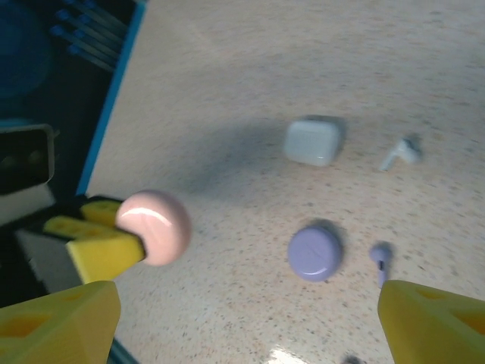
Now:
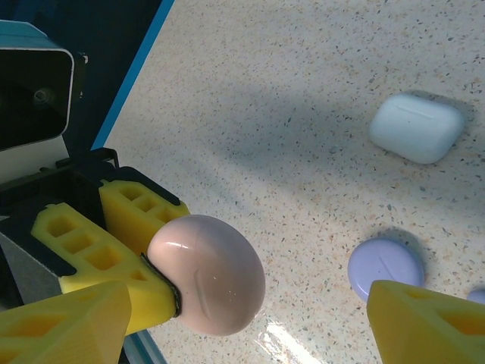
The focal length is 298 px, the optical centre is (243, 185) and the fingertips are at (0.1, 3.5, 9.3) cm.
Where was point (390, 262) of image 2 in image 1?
[315, 244]
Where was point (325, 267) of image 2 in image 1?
[275, 263]
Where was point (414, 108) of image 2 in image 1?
[308, 128]
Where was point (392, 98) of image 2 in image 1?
[294, 124]
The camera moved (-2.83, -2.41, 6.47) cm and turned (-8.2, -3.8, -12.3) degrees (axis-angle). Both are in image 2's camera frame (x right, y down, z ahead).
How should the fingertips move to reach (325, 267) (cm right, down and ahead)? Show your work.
Match in image 1: (275, 263)
Lens distortion: small
Without the rotation = (275, 263) rotated by (8.2, 3.8, 12.3) degrees = (281, 226)
Disparity in x = 281 - 325 = -44 px
Pixels from centre = 281 - 243 = 38 px
Depth = (focal length × move right - pixels from centre × move ahead) / disparity = (298 × (-2.83) - 38 × 6.47) / (-44) = (-843.34 - 245.86) / (-44) = -1089.2 / (-44) = 24.8 cm
Right of the camera = (x - centre x) × depth / focal length = (325 - 243) × 24.8 / 298 = 6.8 cm
Down from the camera = (y - centre y) × depth / focal length = (267 - 185) × 24.8 / 298 = 6.8 cm
Offset = (right, down, depth) - fingertips = (6.8, 6.8, 24.8) - (0.1, 3.5, 9.3) = (6.7, 3.3, 15.5) cm
Is that point where the fingertips would close? no
